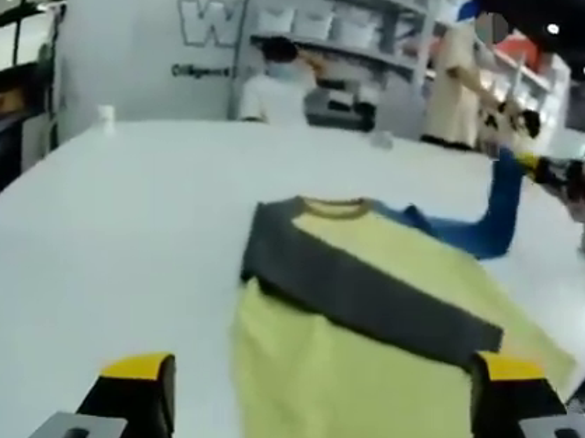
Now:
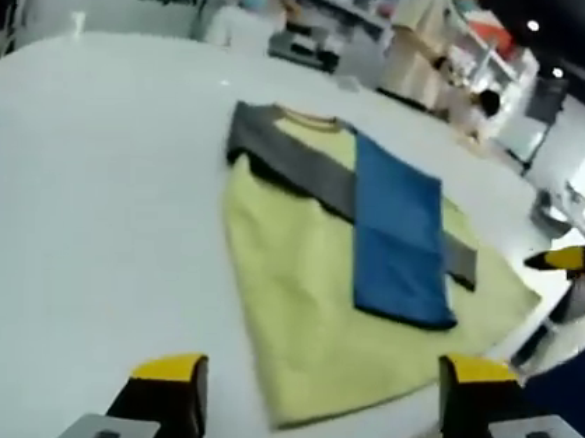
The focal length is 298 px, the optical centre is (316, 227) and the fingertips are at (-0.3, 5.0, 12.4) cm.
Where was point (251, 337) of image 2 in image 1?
out of view
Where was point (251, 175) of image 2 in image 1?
[260, 296]
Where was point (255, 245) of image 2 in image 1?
[256, 372]
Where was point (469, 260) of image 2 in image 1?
[489, 345]
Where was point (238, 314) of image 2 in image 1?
[236, 432]
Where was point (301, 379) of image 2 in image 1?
out of view
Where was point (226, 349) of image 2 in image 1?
out of view
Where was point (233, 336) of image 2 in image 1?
out of view
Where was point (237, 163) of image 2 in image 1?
[248, 284]
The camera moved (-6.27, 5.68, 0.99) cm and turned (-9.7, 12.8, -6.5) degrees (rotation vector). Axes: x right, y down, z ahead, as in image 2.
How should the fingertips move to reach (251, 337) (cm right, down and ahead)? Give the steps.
In image 1: out of view, so can't triangulate
Depth by eye ≈ 14.9 cm
Right of the camera ≈ -3.5 cm
Down from the camera ≈ 5.9 cm
Offset = (right, down, depth) - fingertips = (-3.5, 5.9, 14.9) - (-0.3, 5.0, 12.4) = (-3.2, 0.9, 2.5) cm
Would closing now pinch that exact spot? no
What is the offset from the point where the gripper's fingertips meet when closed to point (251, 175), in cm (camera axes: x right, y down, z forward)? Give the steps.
In image 1: (260, 296)
Lens distortion: small
Without the rotation = (260, 296) rotated by (9.7, -12.8, 6.5) degrees = (184, 236)
Parallax in x = 184 - 251 = -67 px
Pixels from centre = 184 - 316 = -132 px
Depth = (focal length * move right - pixels from centre * move ahead) / parallax = (298 * (-6.27) - (-132) * 0.99) / (-67) = (-1868.46 - (-130.68)) / (-67) = -1737.78 / (-67) = 25.9 cm
Right of the camera ≈ -5.9 cm
Down from the camera ≈ -4.6 cm
Offset = (right, down, depth) - fingertips = (-5.9, -4.6, 25.9) - (-0.3, 5.0, 12.4) = (-5.6, -9.6, 13.5) cm
Would closing now pinch that exact spot? no
